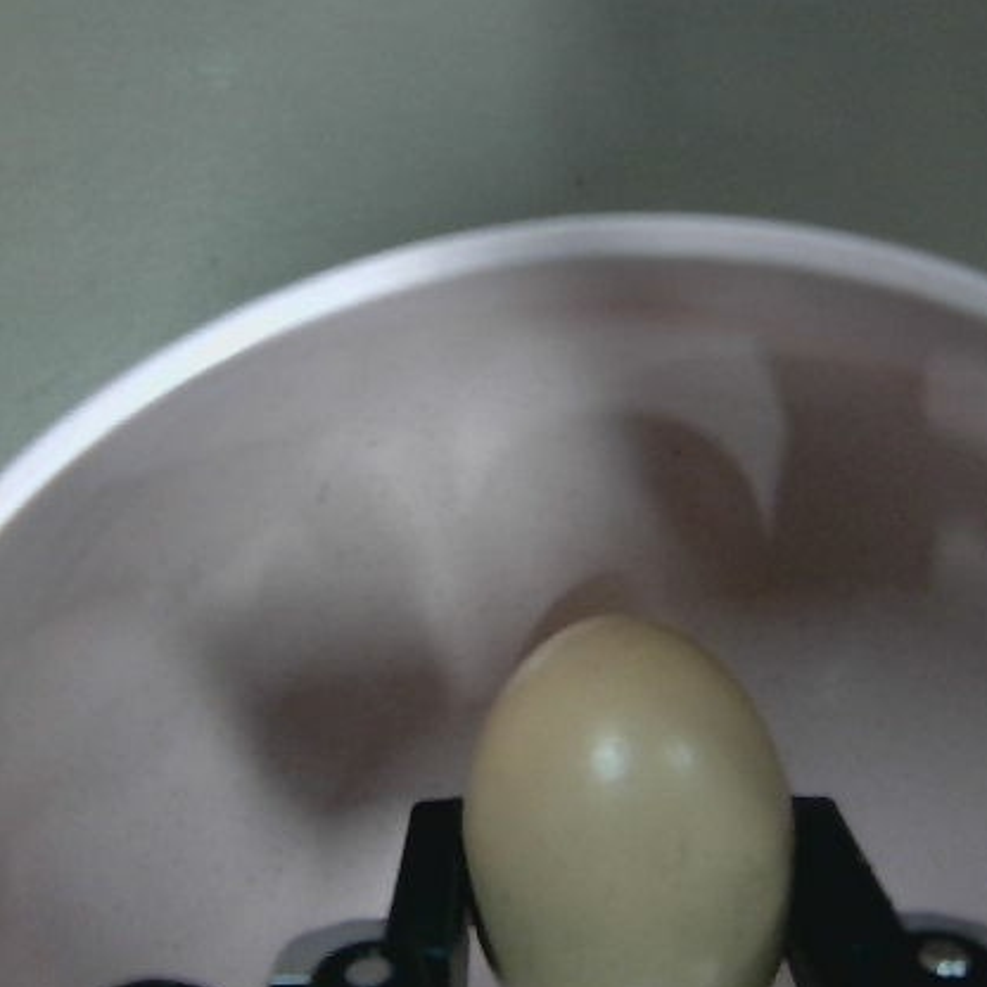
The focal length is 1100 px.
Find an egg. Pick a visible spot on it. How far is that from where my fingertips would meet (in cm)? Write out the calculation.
Where the fingertips would meet: pixel (620, 868), depth ≈ 16.0 cm
Egg: pixel (627, 831), depth ≈ 12.7 cm
Ahead = object depth − fingertip depth = 12.7 − 16.0 = -3.3 cm
Right of the fingertips ≈ -0.2 cm
Down from the fingertips ≈ -1.6 cm
Straight-line distance = √(ahead² + right² + down²) = √((-3.3)² + (-0.2)² + (-1.6)²) = 3.7 cm
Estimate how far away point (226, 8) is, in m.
0.15
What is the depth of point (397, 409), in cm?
12.7
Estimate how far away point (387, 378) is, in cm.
11.3
